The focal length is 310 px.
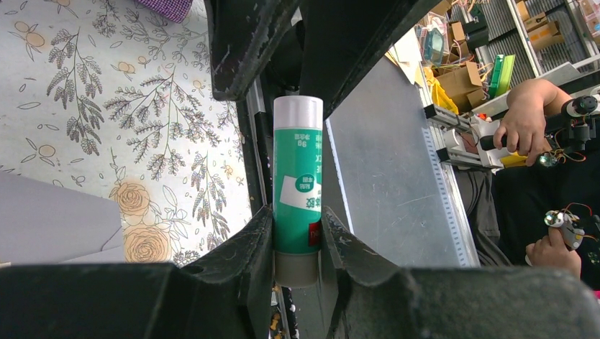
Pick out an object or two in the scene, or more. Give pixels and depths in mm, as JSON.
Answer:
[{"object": "glue stick", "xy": [297, 177], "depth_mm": 114}]

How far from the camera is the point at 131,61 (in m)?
0.282

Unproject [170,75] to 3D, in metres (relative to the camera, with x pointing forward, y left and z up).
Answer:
(0.306, 0.128, 0.094)

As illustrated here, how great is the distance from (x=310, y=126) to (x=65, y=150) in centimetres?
21.0

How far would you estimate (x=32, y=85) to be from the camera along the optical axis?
0.226m

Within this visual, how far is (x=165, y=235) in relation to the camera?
257mm

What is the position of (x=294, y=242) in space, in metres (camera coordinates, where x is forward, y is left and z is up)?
(0.117, 0.002, -0.028)

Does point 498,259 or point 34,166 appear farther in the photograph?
point 498,259

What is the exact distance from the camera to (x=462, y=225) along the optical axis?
702mm

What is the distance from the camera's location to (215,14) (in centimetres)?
10.2

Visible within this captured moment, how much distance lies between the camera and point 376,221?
469mm

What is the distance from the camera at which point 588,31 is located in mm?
2807

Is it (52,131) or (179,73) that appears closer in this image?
(52,131)

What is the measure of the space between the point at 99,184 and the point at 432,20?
124.27 inches

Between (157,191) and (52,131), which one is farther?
(157,191)

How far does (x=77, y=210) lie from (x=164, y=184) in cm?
6.7

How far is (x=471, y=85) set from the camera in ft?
9.324

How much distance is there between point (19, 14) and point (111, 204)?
15.8 centimetres
